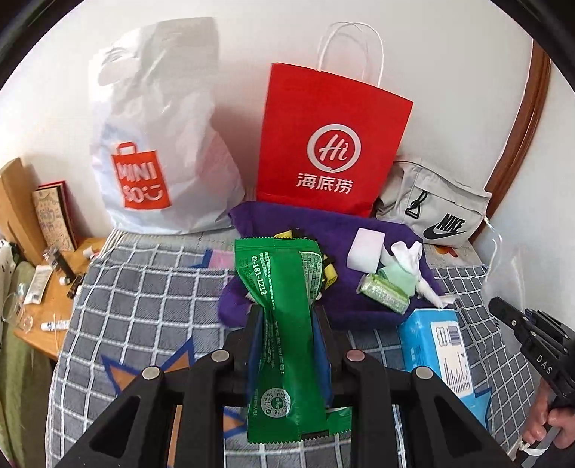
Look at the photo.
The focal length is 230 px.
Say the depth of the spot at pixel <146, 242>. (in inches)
13.0 in
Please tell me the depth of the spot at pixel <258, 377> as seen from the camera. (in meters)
0.091 m
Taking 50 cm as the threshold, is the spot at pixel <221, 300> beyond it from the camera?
no
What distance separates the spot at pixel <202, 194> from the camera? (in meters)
0.301 m
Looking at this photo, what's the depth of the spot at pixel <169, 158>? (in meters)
0.238 m
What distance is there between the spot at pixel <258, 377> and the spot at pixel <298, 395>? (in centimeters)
2.1 cm
